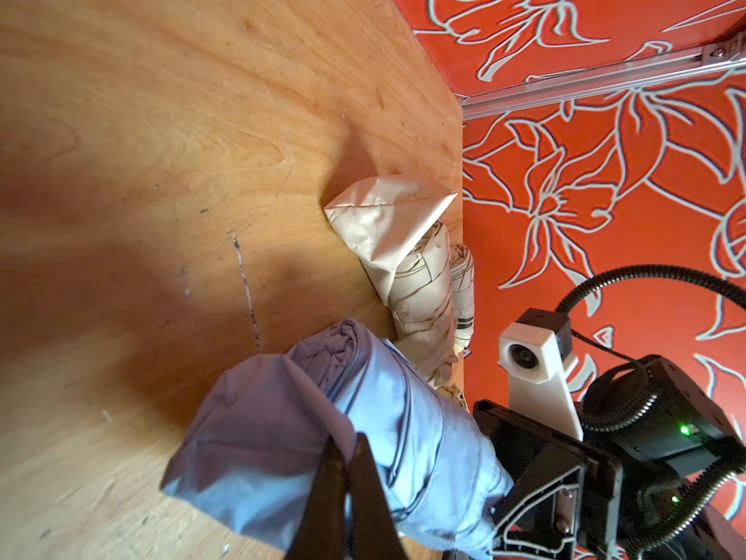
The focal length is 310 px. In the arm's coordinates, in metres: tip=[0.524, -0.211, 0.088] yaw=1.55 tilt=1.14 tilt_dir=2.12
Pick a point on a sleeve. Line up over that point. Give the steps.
Sleeve: pixel (253, 436)
Spot straight below the gripper: (206, 408)
Gap right in the image ≈ -0.015 m (measured in the arm's xy plane; from this camera angle, the point appears right of the landing spot)
Gap up in the image ≈ 0.005 m (measured in the arm's xy plane; from this camera angle, the point appears below the landing spot)
Image right, in the arm's axes = (cos(yaw), sin(yaw)) = (cos(1.55), sin(1.55)) = (0.021, 1.000)
Image up, in the arm's axes = (-sin(yaw), cos(yaw)) = (-1.000, 0.021)
Move = gap right · image right + gap up · image up = -0.015 · (0.021, 1.000) + 0.005 · (-1.000, 0.021) = (-0.005, -0.015) m
Target = tip + move = (0.524, -0.211) + (-0.005, -0.015) = (0.519, -0.226) m
Distance to move = √((-0.005)² + (-0.015)²) = 0.016 m
Lined up before the move (within 0.02 m)? 0.016 < 0.02, so yes
